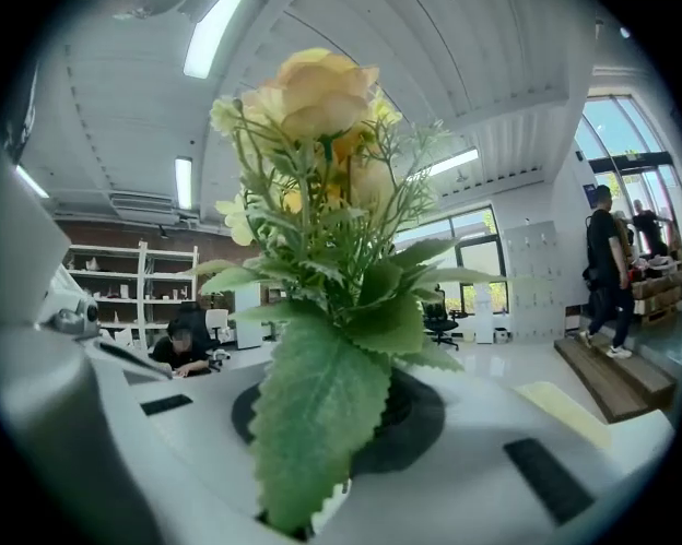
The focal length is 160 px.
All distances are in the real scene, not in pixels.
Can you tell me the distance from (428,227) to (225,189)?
4162mm

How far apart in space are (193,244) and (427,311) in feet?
15.774

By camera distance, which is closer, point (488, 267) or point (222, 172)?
point (222, 172)

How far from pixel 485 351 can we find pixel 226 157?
4.433 meters

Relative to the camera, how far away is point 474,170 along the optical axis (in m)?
2.029

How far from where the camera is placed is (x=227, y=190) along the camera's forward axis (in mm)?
2324

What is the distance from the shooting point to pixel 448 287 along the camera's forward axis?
3.097 metres

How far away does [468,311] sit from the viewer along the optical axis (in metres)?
2.750

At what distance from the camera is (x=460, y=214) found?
2.944 metres

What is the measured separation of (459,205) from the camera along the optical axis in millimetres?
2720

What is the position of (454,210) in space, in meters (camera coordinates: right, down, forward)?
(2.301, -1.262, 2.848)

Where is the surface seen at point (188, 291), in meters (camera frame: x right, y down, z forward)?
(-2.800, 0.353, 2.398)

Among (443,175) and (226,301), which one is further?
(226,301)

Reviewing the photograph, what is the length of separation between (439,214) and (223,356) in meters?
4.956

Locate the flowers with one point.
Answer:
(319,211)

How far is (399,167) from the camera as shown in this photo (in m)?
2.152

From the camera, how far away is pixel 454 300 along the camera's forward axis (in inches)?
117.67
